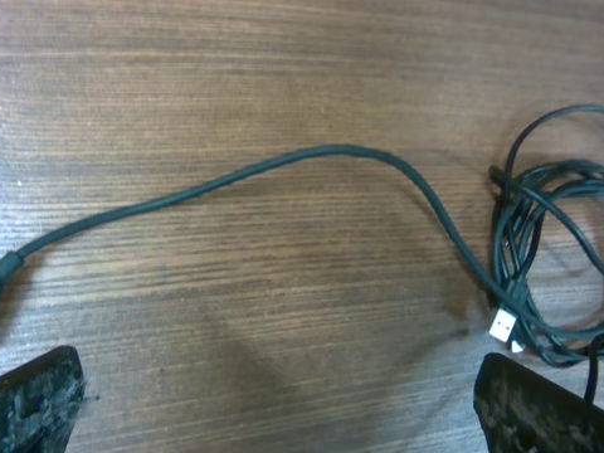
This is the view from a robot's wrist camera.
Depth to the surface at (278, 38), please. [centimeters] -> Estimated at 20.6 cm.
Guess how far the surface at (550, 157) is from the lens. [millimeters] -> I'd say 249 mm.
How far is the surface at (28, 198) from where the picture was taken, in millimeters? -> The surface at (28, 198) sits about 159 mm away.
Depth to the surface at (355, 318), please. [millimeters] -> 195 mm.
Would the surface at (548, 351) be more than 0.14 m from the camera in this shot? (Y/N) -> Y
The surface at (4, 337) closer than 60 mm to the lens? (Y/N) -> N
